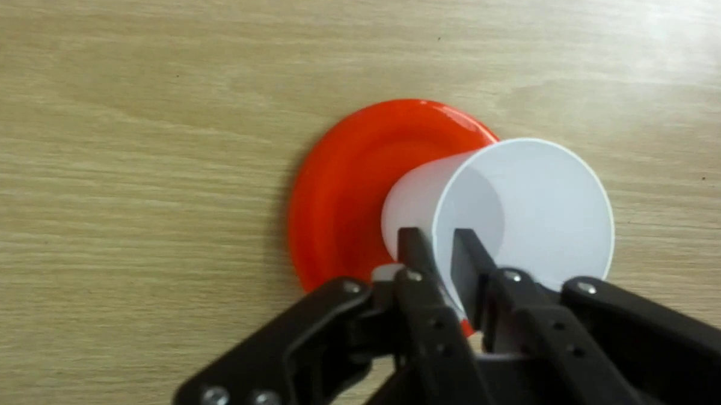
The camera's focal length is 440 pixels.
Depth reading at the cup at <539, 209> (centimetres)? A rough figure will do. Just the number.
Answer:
21
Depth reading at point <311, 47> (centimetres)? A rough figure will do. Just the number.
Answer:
23
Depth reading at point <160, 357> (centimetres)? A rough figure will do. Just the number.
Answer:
22
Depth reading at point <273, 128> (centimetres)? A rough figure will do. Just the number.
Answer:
23
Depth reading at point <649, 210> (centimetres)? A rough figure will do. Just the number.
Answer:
28
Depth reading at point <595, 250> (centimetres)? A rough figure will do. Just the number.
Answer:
19
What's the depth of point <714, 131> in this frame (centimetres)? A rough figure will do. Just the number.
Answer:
29
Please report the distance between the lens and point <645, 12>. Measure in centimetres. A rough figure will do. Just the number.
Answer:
27
